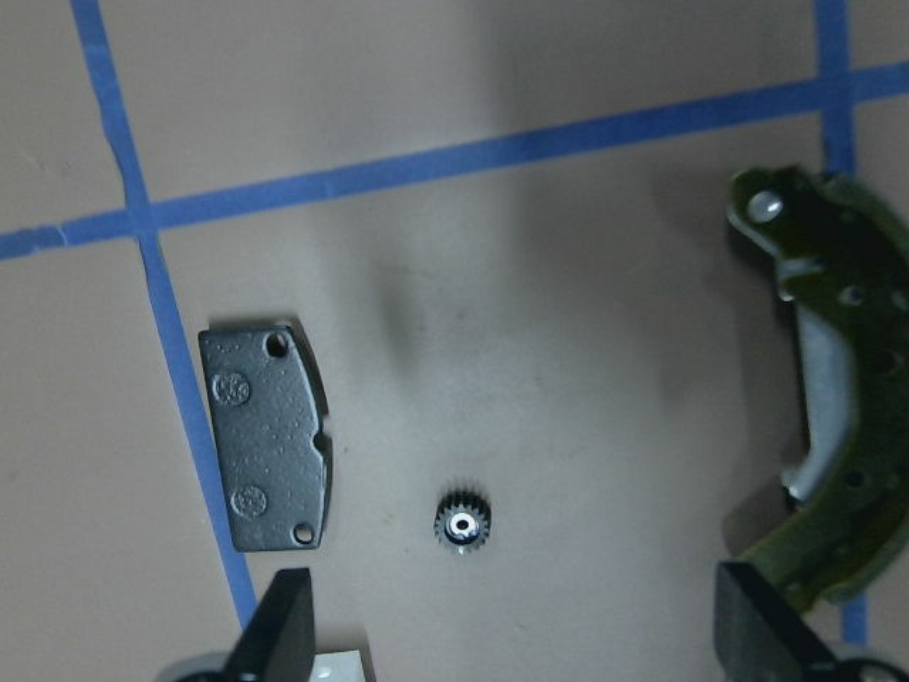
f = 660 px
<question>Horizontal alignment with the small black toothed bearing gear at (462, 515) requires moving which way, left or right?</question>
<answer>left</answer>
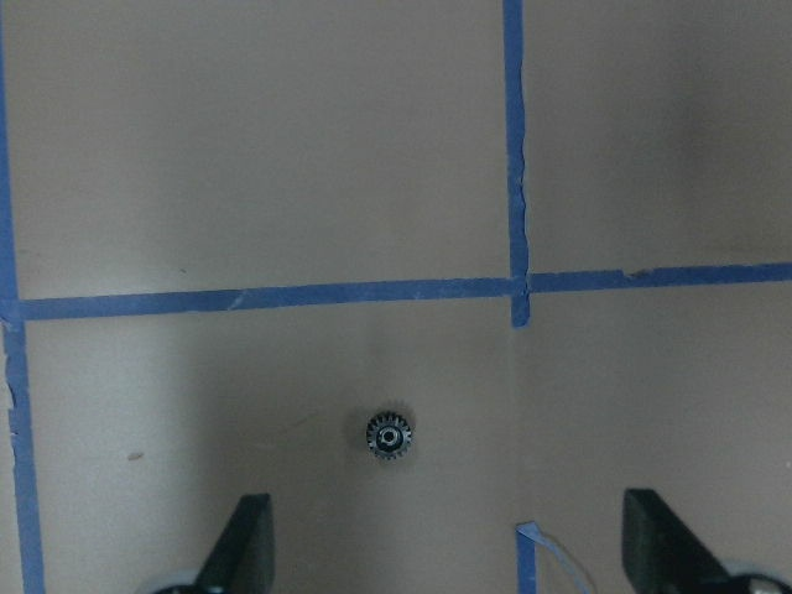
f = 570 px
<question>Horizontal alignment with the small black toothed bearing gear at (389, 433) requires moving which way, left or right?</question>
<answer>left</answer>
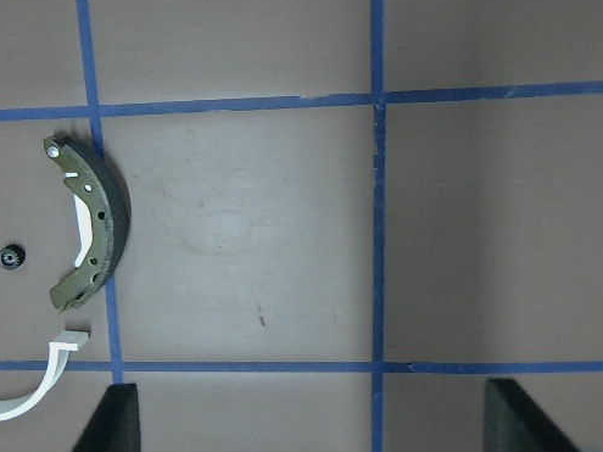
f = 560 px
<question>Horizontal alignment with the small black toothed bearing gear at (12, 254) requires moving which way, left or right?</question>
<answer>left</answer>
